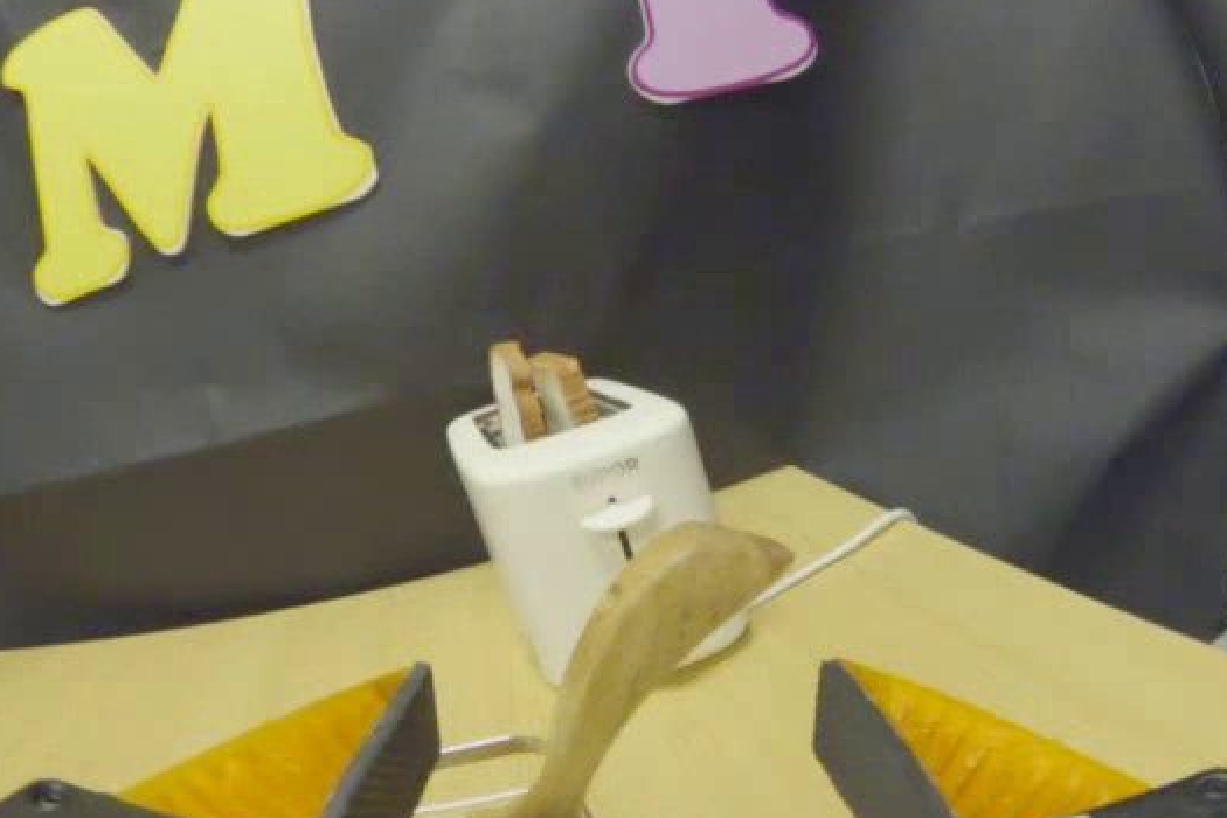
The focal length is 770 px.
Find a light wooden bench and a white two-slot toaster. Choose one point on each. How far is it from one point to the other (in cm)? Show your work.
Light wooden bench: pixel (108, 725), depth ≈ 43.6 cm
White two-slot toaster: pixel (576, 515), depth ≈ 37.9 cm
Difference in the image plane ≈ 42.2 cm
Depth difference = 43.6 − 37.9 = 5.7 cm
Total distance = √(difference in the image plane² + depth difference²) = √(42.2² + 5.7²) = 42.6 cm
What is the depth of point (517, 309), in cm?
59.1
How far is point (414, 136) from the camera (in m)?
0.554
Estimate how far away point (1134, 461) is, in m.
0.584
